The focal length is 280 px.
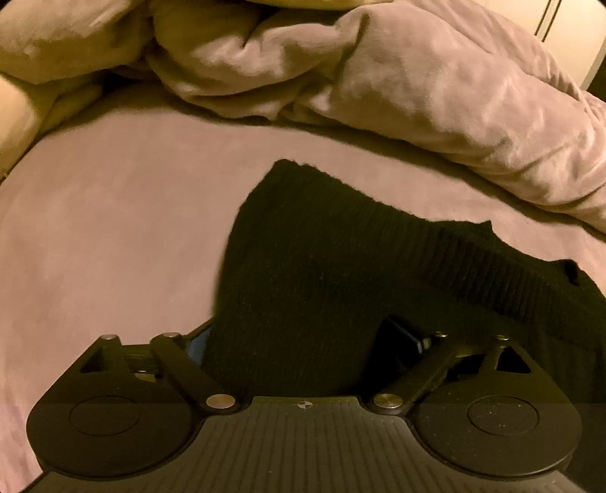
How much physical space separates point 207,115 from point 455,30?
332 millimetres

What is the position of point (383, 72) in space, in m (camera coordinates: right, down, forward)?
(0.069, -0.153, 0.200)

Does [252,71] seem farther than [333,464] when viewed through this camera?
Yes

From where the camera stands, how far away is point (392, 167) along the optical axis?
248mm

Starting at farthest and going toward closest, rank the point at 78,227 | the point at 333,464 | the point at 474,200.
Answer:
the point at 474,200 → the point at 78,227 → the point at 333,464

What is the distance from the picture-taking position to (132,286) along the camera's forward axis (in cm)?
16.0

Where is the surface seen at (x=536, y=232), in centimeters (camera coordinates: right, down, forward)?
(27.2, -2.3, 24.7)

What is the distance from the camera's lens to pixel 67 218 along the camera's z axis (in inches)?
6.93

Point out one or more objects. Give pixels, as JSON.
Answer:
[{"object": "black knit garment", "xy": [322, 273]}]

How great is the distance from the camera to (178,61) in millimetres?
223

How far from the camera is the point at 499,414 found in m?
0.05

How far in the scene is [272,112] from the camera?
0.26m

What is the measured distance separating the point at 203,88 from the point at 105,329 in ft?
0.76

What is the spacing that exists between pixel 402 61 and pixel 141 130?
0.845 ft

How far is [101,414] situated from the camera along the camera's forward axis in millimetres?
48

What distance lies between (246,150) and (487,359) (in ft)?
0.77

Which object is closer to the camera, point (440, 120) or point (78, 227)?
point (78, 227)

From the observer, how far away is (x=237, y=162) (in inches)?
8.96
